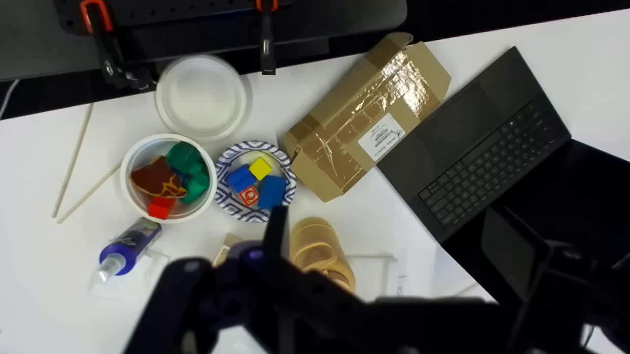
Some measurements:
**Question:** With x counting up from the image's left edge, would assigning the cardboard package's x to the laptop by mistake give an x that is too large or too small?
**Answer:** Too small.

**Question:** Sweeping your eyes left to right across the picture, which one do you see second, the laptop or the cardboard package?
**Answer:** The laptop.

